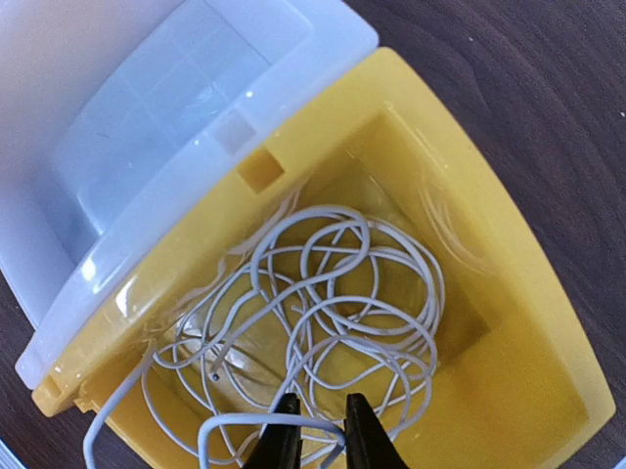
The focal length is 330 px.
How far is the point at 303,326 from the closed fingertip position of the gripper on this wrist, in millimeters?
46

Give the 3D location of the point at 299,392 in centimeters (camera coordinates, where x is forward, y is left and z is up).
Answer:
(13.6, 0.8, -7.1)

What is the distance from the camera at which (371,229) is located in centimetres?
13.1

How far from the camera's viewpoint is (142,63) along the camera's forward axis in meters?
0.135

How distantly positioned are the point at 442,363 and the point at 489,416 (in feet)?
0.153

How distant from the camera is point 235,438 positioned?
0.148 meters

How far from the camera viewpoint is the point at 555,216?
5.23 inches

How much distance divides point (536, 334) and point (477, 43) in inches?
5.21

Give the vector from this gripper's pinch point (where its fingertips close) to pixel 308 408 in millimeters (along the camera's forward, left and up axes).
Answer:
(47, 6, -28)

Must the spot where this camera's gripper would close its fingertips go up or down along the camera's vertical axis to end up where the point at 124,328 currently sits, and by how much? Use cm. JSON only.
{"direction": "up", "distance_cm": 3.2}

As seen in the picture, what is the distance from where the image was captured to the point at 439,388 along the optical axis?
0.130m

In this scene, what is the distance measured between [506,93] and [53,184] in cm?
24.0

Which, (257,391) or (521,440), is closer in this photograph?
(521,440)

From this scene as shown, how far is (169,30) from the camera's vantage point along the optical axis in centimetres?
13.2

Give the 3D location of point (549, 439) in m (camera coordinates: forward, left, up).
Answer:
(0.067, -0.067, -0.060)

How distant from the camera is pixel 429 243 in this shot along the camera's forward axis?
12.8 centimetres

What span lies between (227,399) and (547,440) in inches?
5.47

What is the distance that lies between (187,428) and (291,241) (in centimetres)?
10.8

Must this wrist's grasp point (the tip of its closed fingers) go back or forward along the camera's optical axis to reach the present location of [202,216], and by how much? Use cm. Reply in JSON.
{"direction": "back", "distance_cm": 3.1}

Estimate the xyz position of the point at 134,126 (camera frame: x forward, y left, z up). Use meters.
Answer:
(0.138, 0.089, 0.051)

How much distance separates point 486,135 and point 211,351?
16.0 centimetres

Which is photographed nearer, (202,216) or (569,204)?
(202,216)

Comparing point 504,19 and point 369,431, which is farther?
point 504,19

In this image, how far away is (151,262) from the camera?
6.3 centimetres

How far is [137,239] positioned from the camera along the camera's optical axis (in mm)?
64
